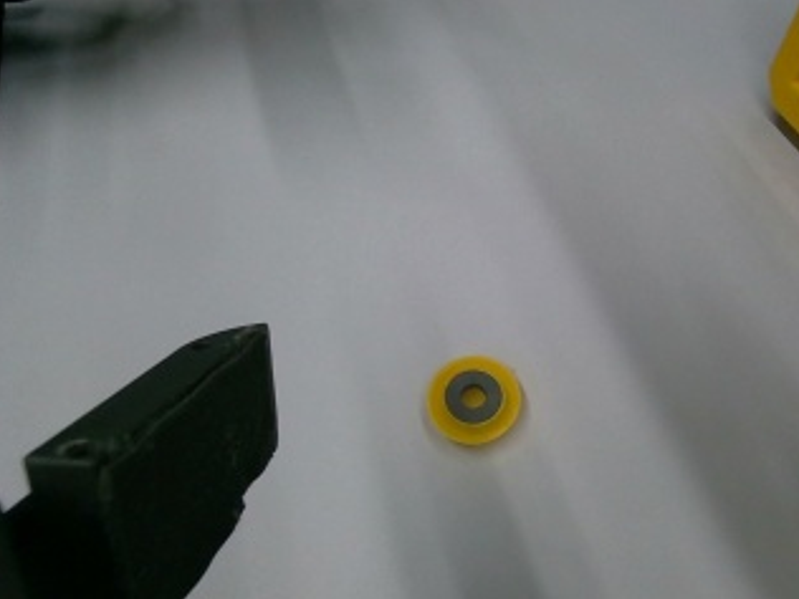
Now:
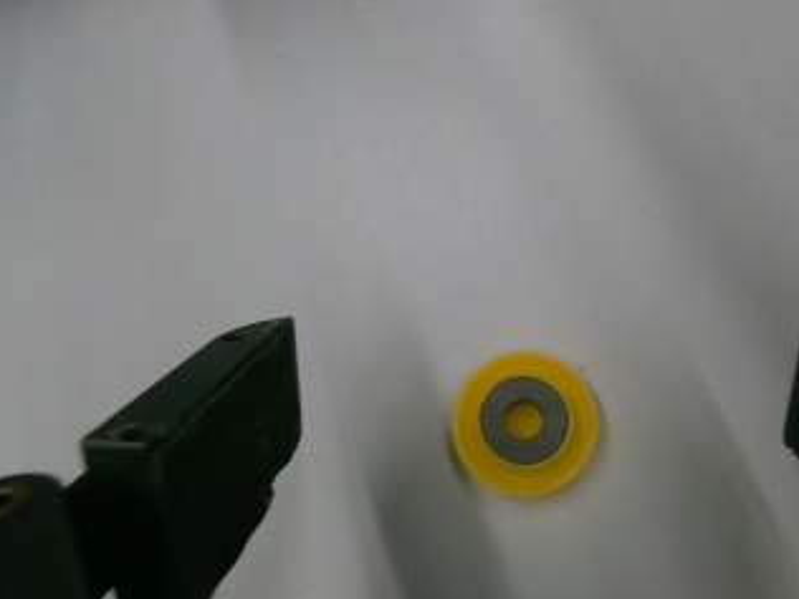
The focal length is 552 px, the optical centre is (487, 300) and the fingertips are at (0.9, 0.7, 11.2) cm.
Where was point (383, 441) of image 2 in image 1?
[376, 413]
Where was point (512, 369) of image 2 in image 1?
[466, 366]
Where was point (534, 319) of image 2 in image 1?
[482, 336]
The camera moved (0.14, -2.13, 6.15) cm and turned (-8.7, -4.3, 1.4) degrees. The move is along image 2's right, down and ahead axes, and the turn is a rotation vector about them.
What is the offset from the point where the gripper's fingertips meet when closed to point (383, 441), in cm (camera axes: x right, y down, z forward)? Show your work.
In image 1: (376, 413)
Lens distortion: small
Without the rotation = (376, 413) rotated by (8.7, 4.3, -1.4) degrees = (422, 329)
Parallax in y = 329 - 441 = -112 px
Pixels from centre = 329 - 300 = 29 px
Depth = (focal length · move down - pixels from centre · move ahead) / parallax = (552 · (-2.13) - 29 · 6.15) / (-112) = (-1175.76 - 178.35) / (-112) = -1354.11 / (-112) = 12.1 cm
Right of the camera = (x - centre x) · depth / focal length = (383 - 487) · 12.1 / 552 = -2.3 cm
Down from the camera = (y - centre y) · depth / focal length = (441 - 300) · 12.1 / 552 = 3.1 cm
From the fingertips = (right, down, depth) - fingertips = (-2.3, 3.1, 12.1) - (0.9, 0.7, 11.2) = (-3.2, 2.4, 0.9) cm
Would closing now pinch that exact spot? no
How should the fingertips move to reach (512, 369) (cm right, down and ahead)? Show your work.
In image 1: (466, 366)
Lens distortion: small
Without the rotation = (466, 366) rotated by (8.7, 4.3, -1.4) degrees = (508, 282)
Parallax in y = 282 - 369 = -87 px
Pixels from centre = 282 - 300 = -18 px
Depth = (focal length · move down - pixels from centre · move ahead) / parallax = (552 · (-2.13) - (-18) · 6.15) / (-87) = (-1175.76 - (-110.7)) / (-87) = -1065.06 / (-87) = 12.2 cm
Right of the camera = (x - centre x) · depth / focal length = (512 - 487) · 12.2 / 552 = 0.6 cm
Down from the camera = (y - centre y) · depth / focal length = (369 - 300) · 12.2 / 552 = 1.5 cm
From the fingertips = (right, down, depth) - fingertips = (0.6, 1.5, 12.2) - (0.9, 0.7, 11.2) = (-0.3, 0.8, 1.0) cm
Would closing now pinch that exact spot? maybe
